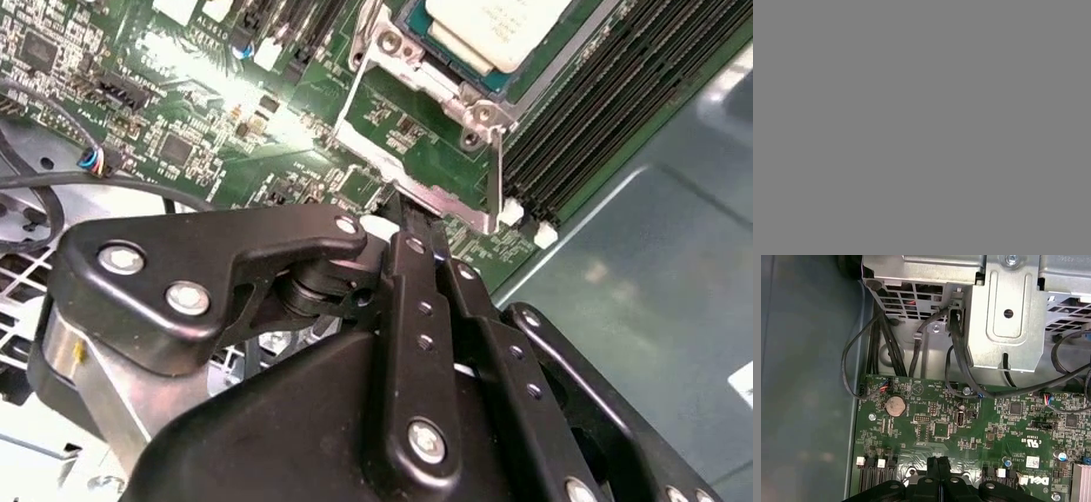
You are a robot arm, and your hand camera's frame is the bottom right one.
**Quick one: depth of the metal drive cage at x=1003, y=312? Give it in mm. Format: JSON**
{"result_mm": 129}

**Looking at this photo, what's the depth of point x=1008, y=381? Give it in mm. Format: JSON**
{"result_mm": 214}

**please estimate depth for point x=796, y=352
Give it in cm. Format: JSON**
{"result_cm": 11}

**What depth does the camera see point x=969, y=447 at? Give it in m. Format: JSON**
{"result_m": 0.21}

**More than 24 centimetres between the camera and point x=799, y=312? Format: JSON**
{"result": false}

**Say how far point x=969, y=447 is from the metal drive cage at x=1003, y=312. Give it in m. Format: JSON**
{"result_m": 0.14}

